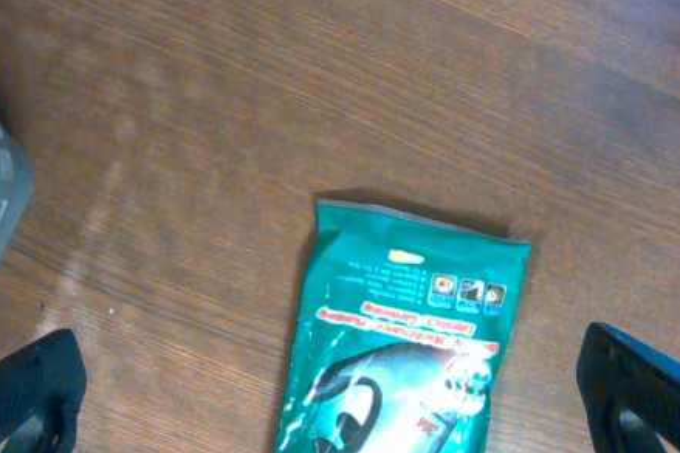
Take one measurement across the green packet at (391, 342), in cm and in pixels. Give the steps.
Physical span ≈ 12.9 cm
Opposite edges: (298, 325), (500, 362)
Span in pixels = √((500 - 298)² + (362 - 325)²) = 205 px
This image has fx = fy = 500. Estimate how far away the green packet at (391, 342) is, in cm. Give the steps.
Distance = focal length × physical span / span in pixels = 500 × 12.9 / 205 = 31.5 cm
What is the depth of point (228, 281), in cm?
33.0
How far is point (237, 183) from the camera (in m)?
0.34
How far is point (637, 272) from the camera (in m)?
0.34
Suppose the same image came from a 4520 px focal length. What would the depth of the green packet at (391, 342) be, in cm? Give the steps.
Distance = focal length × physical span / span in pixels = 4520 × 12.9 / 205 = 284.4 cm
